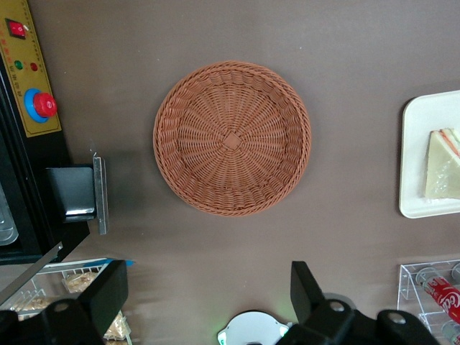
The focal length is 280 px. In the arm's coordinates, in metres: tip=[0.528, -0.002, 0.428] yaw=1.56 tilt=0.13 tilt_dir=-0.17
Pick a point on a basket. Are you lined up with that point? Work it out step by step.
Basket: at (231, 138)
Going straight down, the gripper lands at: (228, 142)
Error right in the image ≈ 0.007 m
Error up in the image ≈ 0.007 m
Image right, in the arm's axes = (cos(yaw), sin(yaw)) = (cos(1.56), sin(1.56)) = (0.011, 1.000)
Image up, in the arm's axes = (-sin(yaw), cos(yaw)) = (-1.000, 0.011)
Move = error right × image right + error up × image up = 0.007 × (0.011, 1.000) + 0.007 × (-1.000, 0.011) = (-0.007, 0.007) m
Target = tip + move = (0.528, -0.002) + (-0.007, 0.007) = (0.521, 0.005) m
Length of the move = √((-0.007)² + 0.007²) = 0.010 m
Lined up (within 0.02 m)? 0.010 < 0.02, so yes
